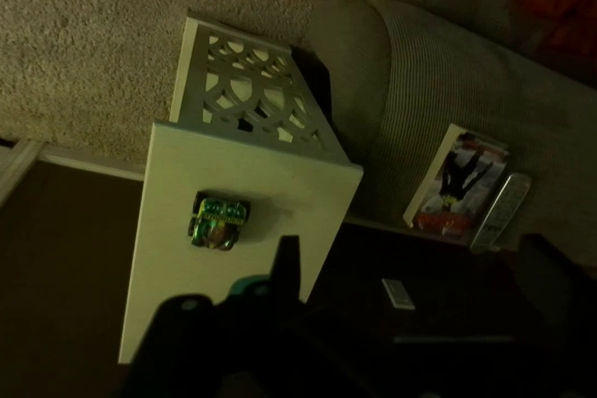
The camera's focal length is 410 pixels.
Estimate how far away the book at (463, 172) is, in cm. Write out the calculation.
True size ≈ 17.3 cm
Edges: (432, 233), (482, 136)
Apparent size = √((482 - 432)² + (233 - 136)²) = 109 px
Depth = focal length × true size / apparent size = 410 × 17.3 / 109 = 65.1 cm
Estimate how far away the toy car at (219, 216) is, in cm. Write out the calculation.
True size ≈ 6.3 cm
Edges: (212, 248), (223, 199)
Apparent size = √((223 - 212)² + (248 - 199)²) = 50 px
Depth = focal length × true size / apparent size = 410 × 6.3 / 50 = 51.7 cm
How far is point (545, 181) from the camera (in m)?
0.70
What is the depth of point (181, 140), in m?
0.46
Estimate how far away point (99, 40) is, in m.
1.03
